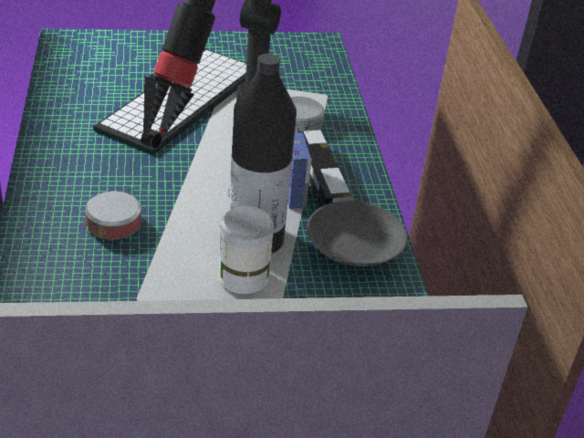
> Guess how far pixel (235, 241) is from the lens.
Roughly 4.1 ft.
> How much distance lies between the can at (113, 215) and the box at (325, 171), point to point?
Roughly 1.2 ft.
> Distance of the box at (325, 171) from the lens?
Roughly 5.0 ft.
> Tell me the distance from the viewpoint to the bowl at (357, 233).
Roughly 4.7 ft.
> I'd like the distance from the camera to the can at (113, 215).
Roughly 4.5 ft.
> For my depth test, please say which of pixel (166, 142) and pixel (239, 203) is the farther object.
Pixel (166, 142).
> Pixel (207, 15) vs pixel (520, 166): is the first one nearer the camera? Answer yes or no.
Yes.
> Looking at this photo, is pixel (177, 78) or pixel (209, 75) farther from where the picture was taken?
Pixel (209, 75).
